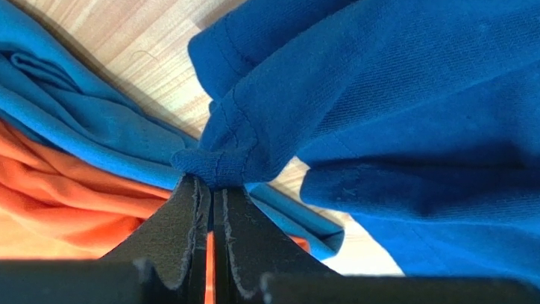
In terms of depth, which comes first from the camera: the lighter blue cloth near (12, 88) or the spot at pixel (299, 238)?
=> The lighter blue cloth near (12, 88).
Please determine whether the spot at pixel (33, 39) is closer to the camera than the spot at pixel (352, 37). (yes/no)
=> No.
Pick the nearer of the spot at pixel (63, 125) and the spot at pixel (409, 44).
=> The spot at pixel (409, 44).
